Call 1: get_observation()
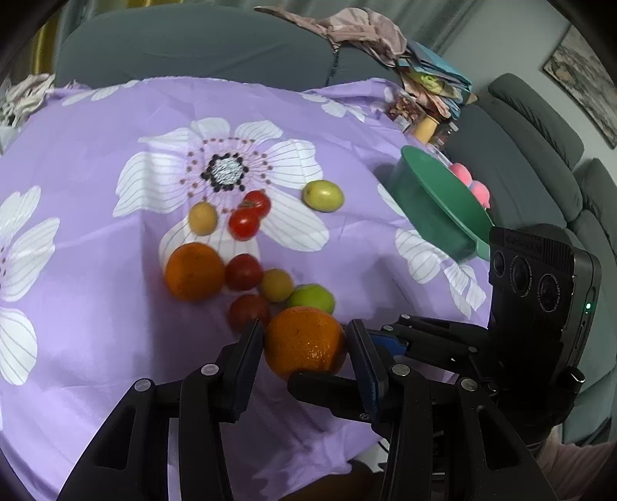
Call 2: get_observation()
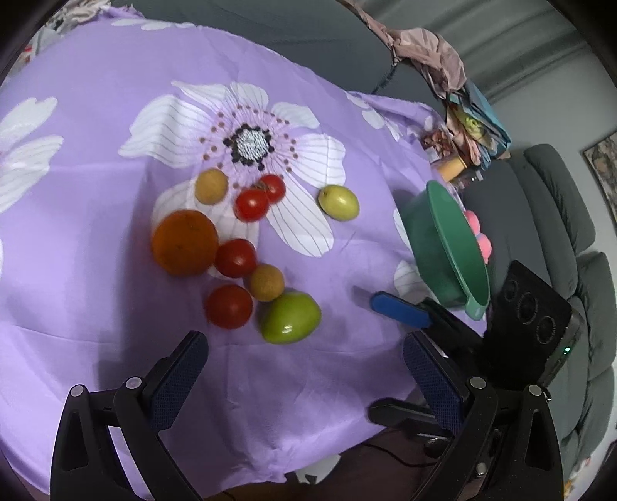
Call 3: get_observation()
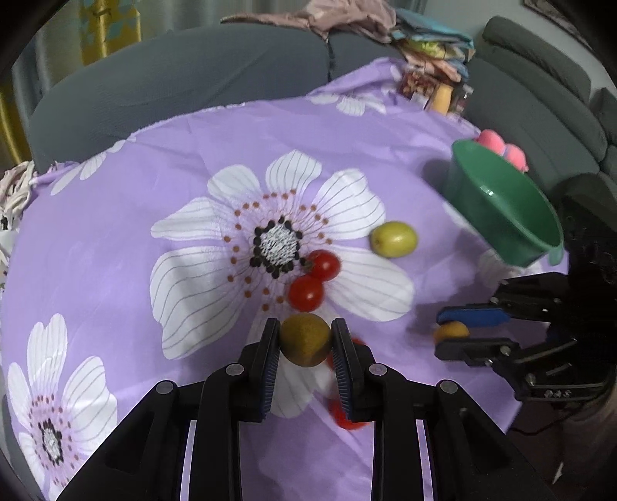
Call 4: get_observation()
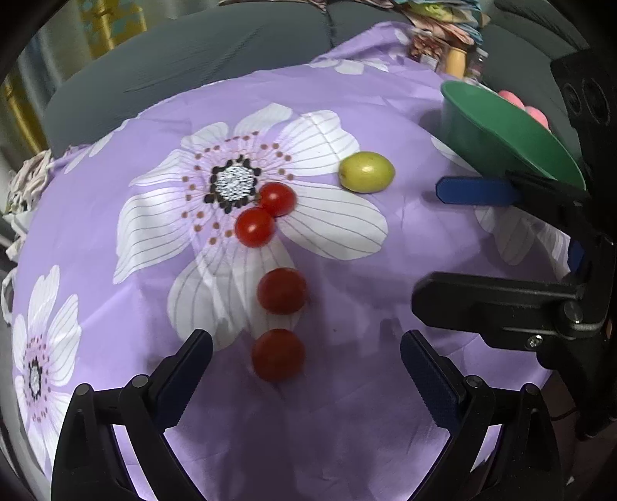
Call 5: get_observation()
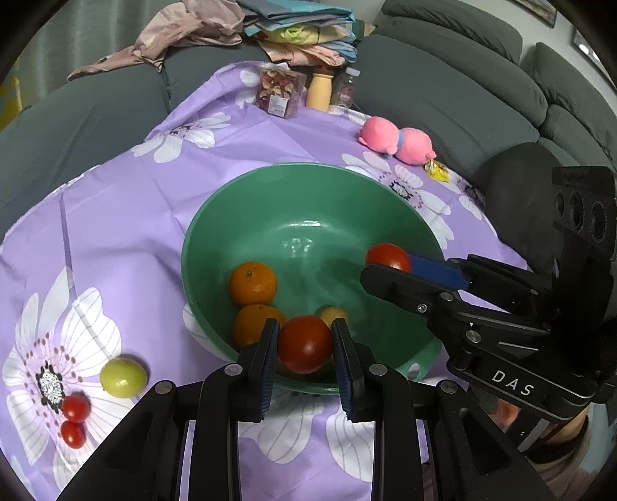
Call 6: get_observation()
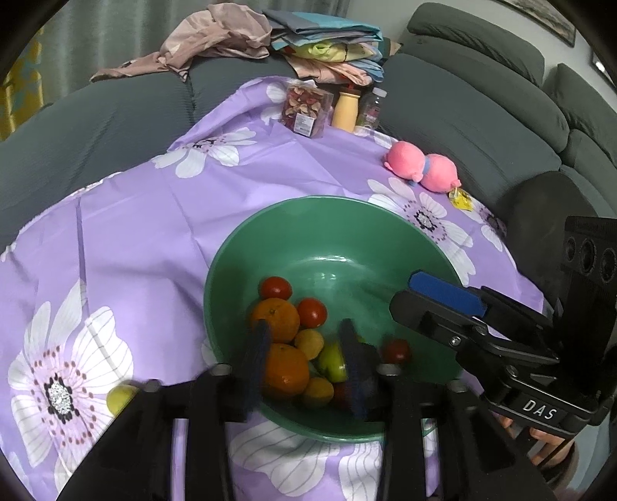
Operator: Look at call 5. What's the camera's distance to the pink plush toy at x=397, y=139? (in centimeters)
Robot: approximately 44.3 cm
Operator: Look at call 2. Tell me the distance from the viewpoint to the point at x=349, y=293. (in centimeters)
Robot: approximately 22.0 cm
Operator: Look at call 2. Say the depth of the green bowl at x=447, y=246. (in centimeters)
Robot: approximately 22.9 cm
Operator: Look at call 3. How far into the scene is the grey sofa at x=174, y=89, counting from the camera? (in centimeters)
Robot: approximately 33.0 cm
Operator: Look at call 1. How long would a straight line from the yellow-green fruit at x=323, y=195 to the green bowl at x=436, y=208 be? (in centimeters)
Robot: approximately 13.0 cm
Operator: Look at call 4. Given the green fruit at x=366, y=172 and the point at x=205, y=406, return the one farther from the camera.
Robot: the green fruit at x=366, y=172
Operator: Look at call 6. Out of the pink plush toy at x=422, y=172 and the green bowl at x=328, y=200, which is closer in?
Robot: the green bowl
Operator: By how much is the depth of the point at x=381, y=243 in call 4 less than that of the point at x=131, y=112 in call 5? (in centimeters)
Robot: 15.6 cm
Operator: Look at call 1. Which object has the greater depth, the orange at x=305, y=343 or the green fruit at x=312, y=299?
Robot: the green fruit
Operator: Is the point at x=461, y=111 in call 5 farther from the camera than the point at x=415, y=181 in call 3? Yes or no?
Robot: yes
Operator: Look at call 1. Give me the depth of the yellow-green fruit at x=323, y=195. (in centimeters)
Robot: approximately 24.3 cm
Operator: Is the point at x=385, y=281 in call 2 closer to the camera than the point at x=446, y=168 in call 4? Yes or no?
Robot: no
